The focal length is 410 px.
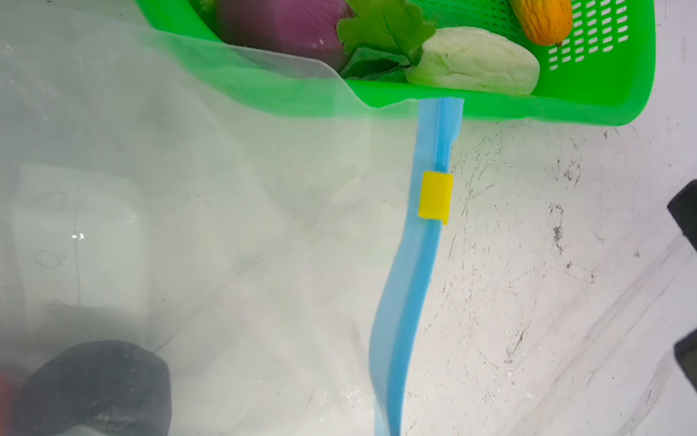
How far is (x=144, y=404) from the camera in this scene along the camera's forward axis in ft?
0.753

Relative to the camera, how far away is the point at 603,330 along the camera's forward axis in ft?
1.386

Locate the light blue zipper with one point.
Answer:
[416,270]

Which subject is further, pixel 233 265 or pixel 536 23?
pixel 536 23

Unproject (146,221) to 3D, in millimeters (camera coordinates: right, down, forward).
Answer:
(-108, 3, 241)

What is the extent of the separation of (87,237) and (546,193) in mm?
370

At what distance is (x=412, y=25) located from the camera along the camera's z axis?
22.2cm

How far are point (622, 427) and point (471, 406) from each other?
0.248 meters

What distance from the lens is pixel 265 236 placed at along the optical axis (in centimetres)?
26.8

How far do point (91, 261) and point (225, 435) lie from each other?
0.387 ft

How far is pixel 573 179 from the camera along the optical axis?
1.349ft

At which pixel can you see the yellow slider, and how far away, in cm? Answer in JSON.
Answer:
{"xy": [435, 197], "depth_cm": 9.8}

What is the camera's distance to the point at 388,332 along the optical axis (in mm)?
96

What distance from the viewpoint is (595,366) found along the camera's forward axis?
413mm

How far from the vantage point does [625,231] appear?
45.1 cm

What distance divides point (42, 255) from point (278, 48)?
15.0 centimetres

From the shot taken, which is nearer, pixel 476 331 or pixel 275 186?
pixel 275 186

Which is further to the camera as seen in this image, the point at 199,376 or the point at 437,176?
the point at 199,376

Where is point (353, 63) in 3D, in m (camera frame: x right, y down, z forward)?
(0.005, -0.083, 0.245)
